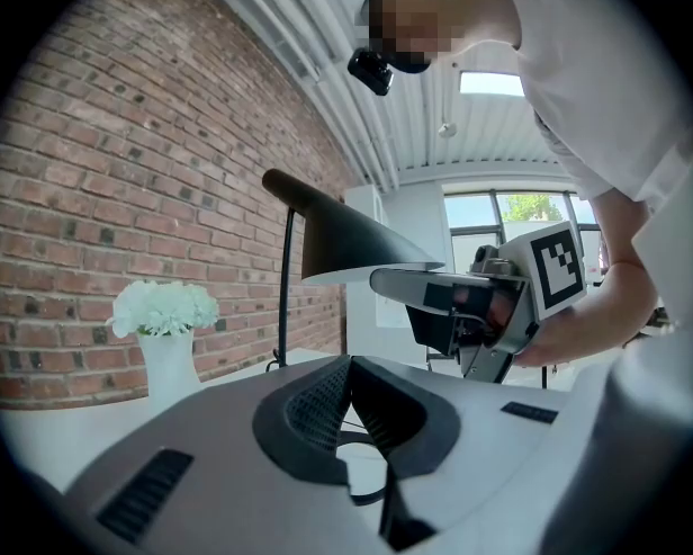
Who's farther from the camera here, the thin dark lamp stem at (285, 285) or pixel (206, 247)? pixel (206, 247)
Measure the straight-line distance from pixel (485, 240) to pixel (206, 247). about 3.21 m
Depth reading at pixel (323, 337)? about 1.10 m
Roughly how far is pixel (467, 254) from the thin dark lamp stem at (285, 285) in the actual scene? about 2.88 m
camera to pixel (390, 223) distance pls about 2.43 m
